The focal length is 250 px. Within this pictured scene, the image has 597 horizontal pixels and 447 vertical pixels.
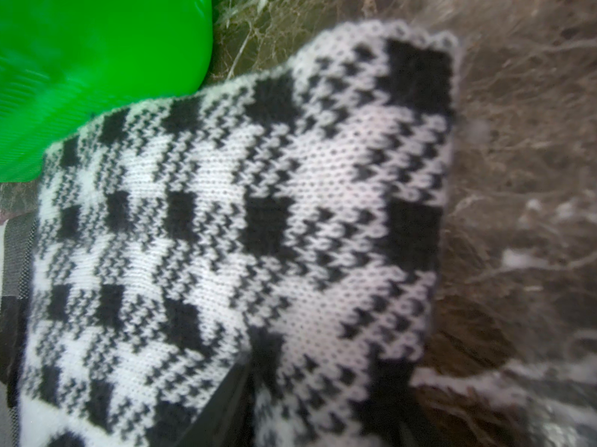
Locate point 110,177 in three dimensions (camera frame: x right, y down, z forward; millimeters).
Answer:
(-101, -23, 140)

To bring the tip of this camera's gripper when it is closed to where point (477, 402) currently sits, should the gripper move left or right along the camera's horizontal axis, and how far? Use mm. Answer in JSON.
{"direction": "right", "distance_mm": 56}

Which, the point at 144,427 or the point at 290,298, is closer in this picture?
the point at 290,298

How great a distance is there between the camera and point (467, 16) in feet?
0.30

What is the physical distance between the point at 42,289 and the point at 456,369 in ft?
0.80

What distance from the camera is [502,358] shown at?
0.08 meters

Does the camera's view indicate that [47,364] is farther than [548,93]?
Yes

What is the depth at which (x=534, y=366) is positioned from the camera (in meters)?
0.08

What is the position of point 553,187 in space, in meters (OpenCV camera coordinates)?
(0.082, -0.011, 0.077)

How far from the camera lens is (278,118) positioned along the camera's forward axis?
0.09 m

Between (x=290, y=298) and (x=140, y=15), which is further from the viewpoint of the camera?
(x=140, y=15)

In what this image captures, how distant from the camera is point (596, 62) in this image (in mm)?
74

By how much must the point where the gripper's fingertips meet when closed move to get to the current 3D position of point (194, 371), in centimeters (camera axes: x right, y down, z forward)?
(-4.7, 0.6, 0.9)

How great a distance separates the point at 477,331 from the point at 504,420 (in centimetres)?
2.6

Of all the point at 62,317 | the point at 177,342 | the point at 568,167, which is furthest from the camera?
the point at 62,317

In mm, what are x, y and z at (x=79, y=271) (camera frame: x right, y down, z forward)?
(-127, 26, 151)

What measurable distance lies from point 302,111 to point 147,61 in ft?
0.35

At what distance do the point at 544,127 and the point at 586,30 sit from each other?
29mm

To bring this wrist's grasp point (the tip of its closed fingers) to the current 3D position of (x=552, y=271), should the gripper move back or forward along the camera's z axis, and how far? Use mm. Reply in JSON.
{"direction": "back", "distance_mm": 19}

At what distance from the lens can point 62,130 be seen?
0.17 metres

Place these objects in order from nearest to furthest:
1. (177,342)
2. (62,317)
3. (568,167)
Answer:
(568,167) → (177,342) → (62,317)

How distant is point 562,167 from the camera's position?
0.08m

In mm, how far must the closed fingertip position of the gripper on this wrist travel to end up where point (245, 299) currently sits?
34

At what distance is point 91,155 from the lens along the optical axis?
15.1cm

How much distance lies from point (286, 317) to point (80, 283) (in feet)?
0.45

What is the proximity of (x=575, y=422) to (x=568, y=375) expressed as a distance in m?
0.01

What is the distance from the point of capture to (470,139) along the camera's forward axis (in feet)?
0.29
